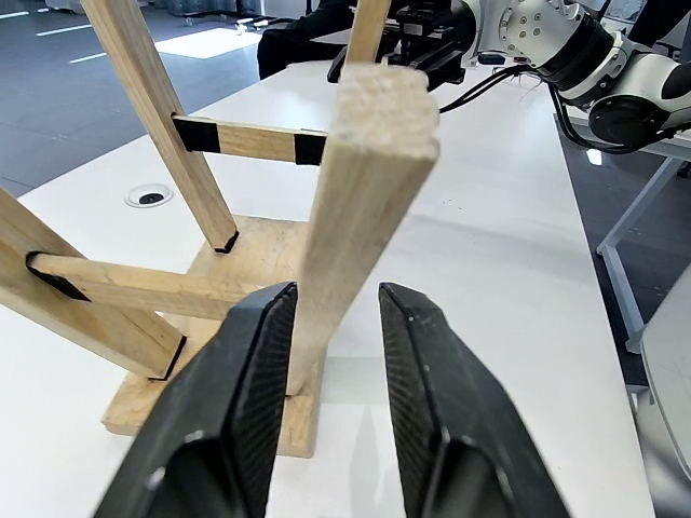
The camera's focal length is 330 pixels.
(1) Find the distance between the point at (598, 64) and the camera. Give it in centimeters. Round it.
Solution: approx. 30 centimeters
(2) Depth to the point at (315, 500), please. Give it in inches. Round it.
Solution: approx. 8 inches
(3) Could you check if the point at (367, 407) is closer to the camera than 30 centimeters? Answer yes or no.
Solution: yes
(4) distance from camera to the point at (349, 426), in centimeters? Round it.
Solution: approx. 25 centimeters
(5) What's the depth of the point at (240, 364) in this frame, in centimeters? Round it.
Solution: approx. 6 centimeters
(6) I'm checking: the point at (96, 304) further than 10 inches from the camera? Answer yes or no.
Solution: no
